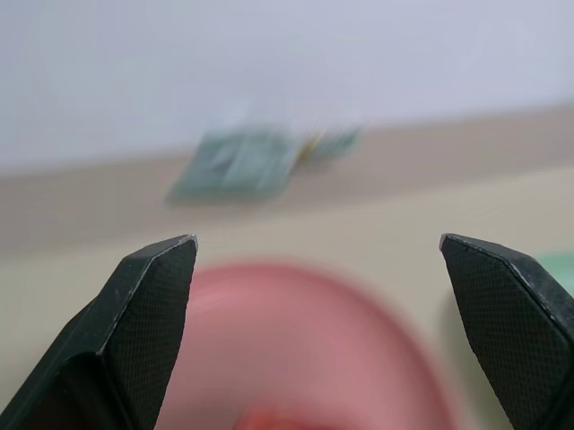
| the surface at <372, 346> compared to the surface at <546, 416>, nearer | surface at <546, 416> |
| the surface at <547, 391> compared to the surface at <189, 257>, nearer | surface at <547, 391> |
| depth to the surface at <545, 303> (centimeters) | 6 |
| estimated 3D distance, the surface at <546, 416> to the surface at <129, 319> (centimeters) | 8 |
| the surface at <129, 319> depth (centimeters) | 6 |
| distance camera to the surface at <556, 290> (centimeters) | 6 |
| the surface at <547, 391> / the surface at <189, 257> distance (centimeters) | 8 |
